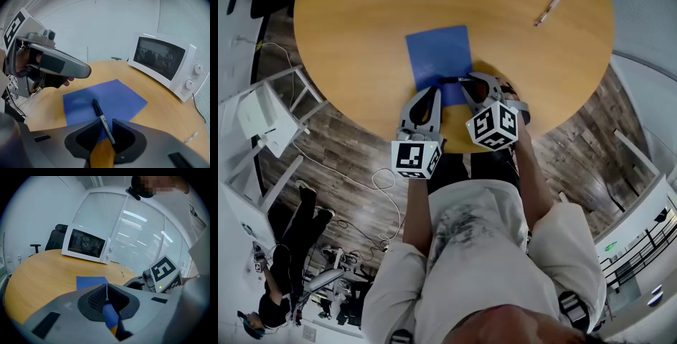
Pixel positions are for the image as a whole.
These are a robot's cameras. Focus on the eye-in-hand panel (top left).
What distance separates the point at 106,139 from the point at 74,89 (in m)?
0.167

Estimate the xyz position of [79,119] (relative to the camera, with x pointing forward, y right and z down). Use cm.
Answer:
(10.7, -5.5, 7.4)

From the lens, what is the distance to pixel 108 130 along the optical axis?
9.3cm

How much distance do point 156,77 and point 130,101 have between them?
0.253 metres

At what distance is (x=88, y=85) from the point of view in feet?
0.666

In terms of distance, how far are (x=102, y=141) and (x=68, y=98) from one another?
0.451ft

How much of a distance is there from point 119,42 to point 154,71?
129.0cm

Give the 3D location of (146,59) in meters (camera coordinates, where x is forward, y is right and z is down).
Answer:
(0.294, 0.241, -0.148)

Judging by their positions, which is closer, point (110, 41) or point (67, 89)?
point (67, 89)

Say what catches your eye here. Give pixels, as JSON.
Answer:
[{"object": "marker", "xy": [101, 118]}, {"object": "white microwave", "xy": [163, 63]}]

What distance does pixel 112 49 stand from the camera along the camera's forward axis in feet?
4.313

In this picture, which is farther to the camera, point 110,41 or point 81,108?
point 110,41

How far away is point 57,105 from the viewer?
127 mm

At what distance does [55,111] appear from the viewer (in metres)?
0.113

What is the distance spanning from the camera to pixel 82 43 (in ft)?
4.359

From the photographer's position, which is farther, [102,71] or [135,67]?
[135,67]

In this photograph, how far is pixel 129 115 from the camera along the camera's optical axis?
0.392ft

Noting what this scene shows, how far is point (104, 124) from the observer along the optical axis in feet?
0.321
